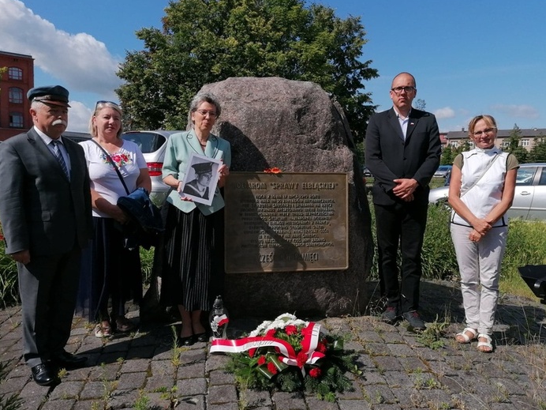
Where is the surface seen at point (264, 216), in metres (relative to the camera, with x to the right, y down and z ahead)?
(-0.07, 0.10, 3.98)

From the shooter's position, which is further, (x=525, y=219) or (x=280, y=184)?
(x=525, y=219)

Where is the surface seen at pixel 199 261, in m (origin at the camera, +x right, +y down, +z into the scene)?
(-0.57, 0.43, 3.56)

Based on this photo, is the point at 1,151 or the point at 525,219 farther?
the point at 525,219

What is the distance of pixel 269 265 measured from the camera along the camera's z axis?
13.0ft

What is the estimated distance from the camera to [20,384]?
3035mm

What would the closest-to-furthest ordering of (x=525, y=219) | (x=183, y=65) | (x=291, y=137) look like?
(x=291, y=137), (x=525, y=219), (x=183, y=65)

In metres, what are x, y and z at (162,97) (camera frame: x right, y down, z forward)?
(-4.59, -4.45, 19.11)

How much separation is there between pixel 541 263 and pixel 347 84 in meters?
22.0

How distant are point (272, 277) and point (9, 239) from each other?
80.3 inches

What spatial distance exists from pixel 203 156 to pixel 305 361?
1.62m

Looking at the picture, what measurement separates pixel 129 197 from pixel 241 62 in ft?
54.0

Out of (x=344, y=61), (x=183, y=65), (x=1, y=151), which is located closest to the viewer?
(x=1, y=151)

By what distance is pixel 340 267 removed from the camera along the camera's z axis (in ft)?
13.5

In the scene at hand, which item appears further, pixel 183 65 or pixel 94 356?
pixel 183 65

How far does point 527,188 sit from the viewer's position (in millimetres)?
9649

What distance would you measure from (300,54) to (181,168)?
17.8m

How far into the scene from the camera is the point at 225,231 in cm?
389

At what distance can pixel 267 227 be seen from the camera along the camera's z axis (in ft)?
13.1

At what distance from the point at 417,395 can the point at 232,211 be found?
199 centimetres

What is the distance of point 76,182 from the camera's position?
3114 mm

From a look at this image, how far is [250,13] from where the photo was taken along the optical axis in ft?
65.9

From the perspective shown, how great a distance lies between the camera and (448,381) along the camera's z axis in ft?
10.2
